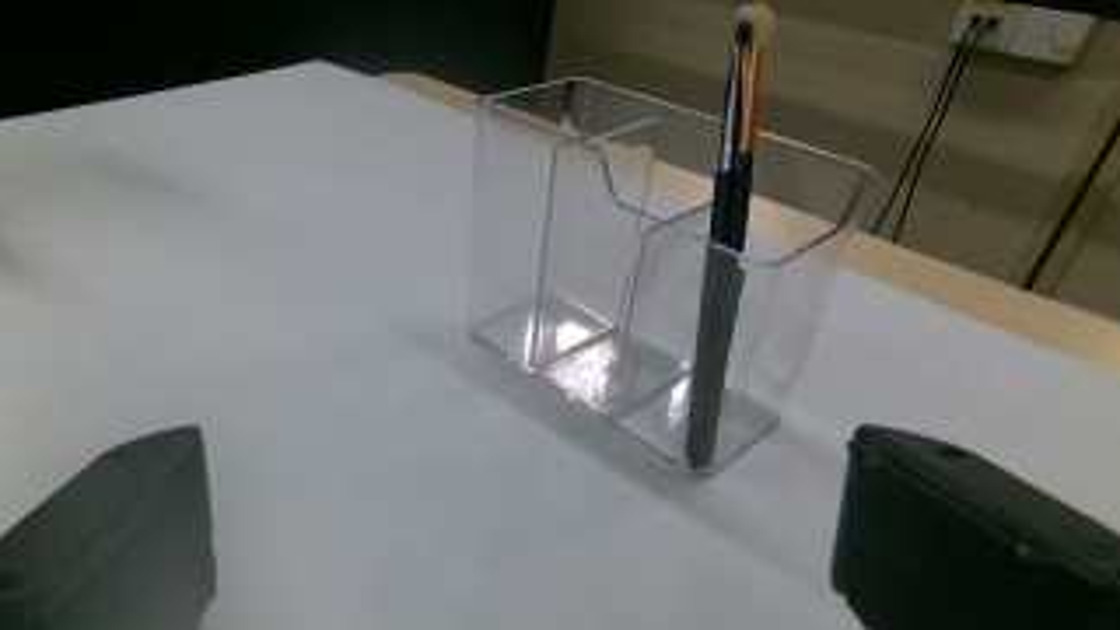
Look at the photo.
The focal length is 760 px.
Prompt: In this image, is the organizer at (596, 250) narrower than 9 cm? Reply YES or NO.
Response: NO

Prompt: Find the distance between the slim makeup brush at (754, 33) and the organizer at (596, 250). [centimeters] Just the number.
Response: 8.7

